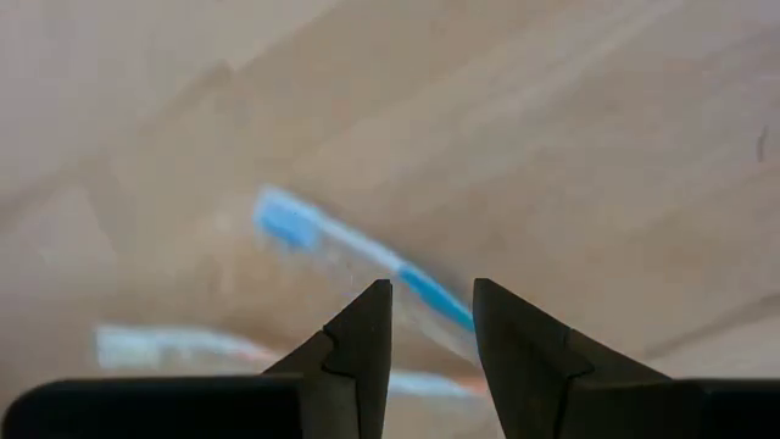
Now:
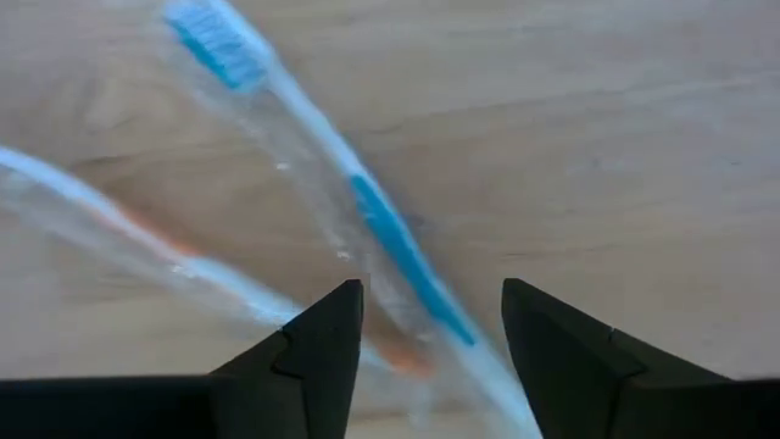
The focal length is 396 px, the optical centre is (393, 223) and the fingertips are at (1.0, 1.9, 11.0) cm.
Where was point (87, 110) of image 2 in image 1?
[216, 287]
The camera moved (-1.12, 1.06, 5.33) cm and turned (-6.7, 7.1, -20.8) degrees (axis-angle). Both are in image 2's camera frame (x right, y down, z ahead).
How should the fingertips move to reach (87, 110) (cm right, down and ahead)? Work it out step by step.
In image 1: (216, 287)
Lens distortion: small
Corrected for the turn = (216, 287) rotated by (6.7, -7.1, 20.8) degrees = (151, 164)
Shift in x = 151 - 87 = 64 px
Pixels from centre = 151 - 393 = -242 px
Depth = (focal length * move right - pixels from centre * move ahead) / shift = (396 * (-1.12) - (-242) * 5.33) / 64 = (-443.52 - (-1289.86)) / 64 = 846.34 / 64 = 13.2 cm
Right of the camera = (x - centre x) * depth / focal length = (87 - 393) * 13.2 / 396 = -10.2 cm
Down from the camera = (y - centre y) * depth / focal length = (110 - 223) * 13.2 / 396 = -3.8 cm
Offset = (right, down, depth) - fingertips = (-10.2, -3.8, 13.2) - (1.0, 1.9, 11.0) = (-11.2, -5.7, 2.2) cm
Between the fingers? no
